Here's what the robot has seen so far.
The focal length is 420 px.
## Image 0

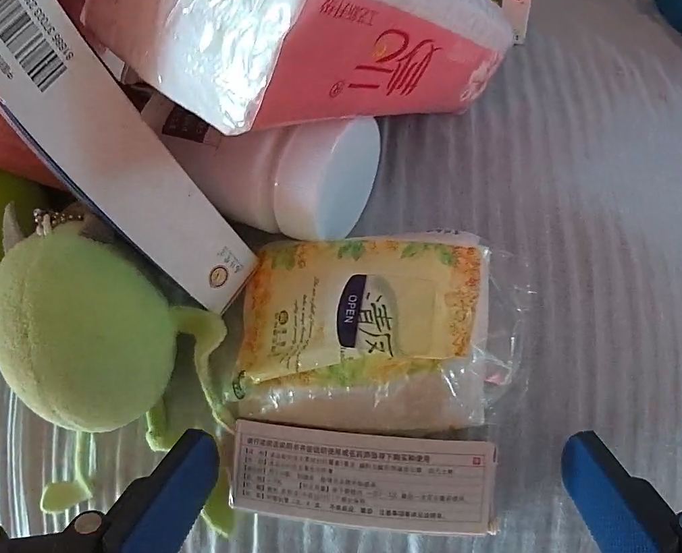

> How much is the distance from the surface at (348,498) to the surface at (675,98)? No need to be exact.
about 25 cm
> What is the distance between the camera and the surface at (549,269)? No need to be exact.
about 15 cm
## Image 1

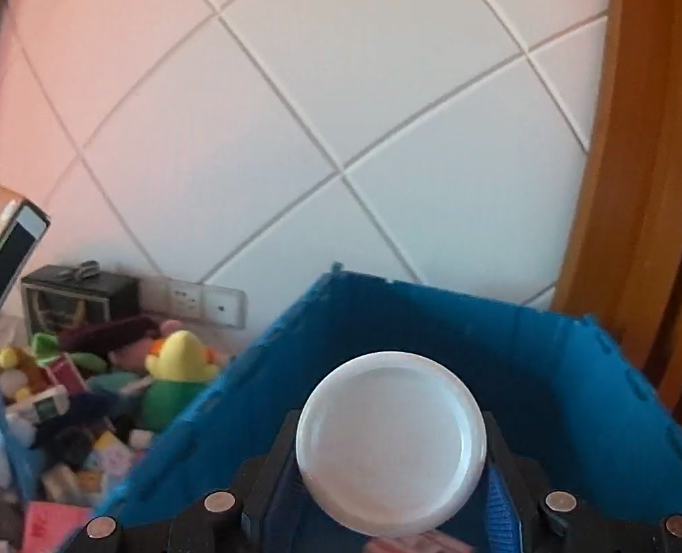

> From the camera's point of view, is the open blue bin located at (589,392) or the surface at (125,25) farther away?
the surface at (125,25)
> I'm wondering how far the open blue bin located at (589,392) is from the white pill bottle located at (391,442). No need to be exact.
about 48 cm
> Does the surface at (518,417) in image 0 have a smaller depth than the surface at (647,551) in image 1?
no
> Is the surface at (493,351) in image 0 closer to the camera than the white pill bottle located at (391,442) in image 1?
no
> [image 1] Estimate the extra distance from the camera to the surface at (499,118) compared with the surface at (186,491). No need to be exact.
about 47 cm
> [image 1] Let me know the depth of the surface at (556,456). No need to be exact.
about 48 cm
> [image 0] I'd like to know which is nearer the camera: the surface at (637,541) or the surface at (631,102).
the surface at (637,541)
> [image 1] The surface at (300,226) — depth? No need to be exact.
about 78 cm
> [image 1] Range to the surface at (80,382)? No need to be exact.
about 53 cm
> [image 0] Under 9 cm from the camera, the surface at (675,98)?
no
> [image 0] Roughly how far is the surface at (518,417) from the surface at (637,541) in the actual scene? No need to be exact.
about 7 cm
